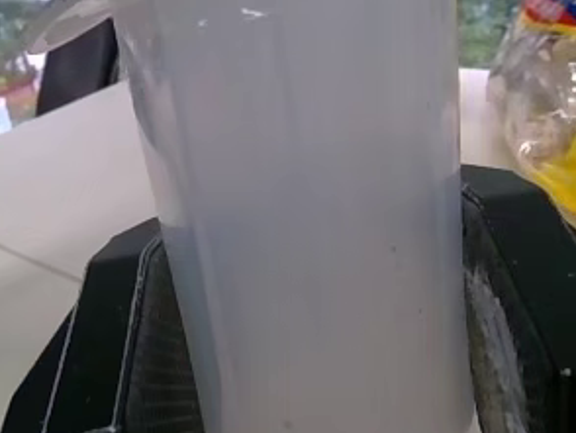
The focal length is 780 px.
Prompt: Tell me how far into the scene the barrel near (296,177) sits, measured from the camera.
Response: Around 0.075 meters

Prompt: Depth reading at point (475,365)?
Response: Around 0.087 meters

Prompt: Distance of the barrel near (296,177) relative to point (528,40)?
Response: Around 0.336 meters

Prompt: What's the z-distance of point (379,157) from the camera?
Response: Around 0.076 meters

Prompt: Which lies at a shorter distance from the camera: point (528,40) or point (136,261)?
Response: Point (136,261)

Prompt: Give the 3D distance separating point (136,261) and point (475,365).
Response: Around 0.039 meters

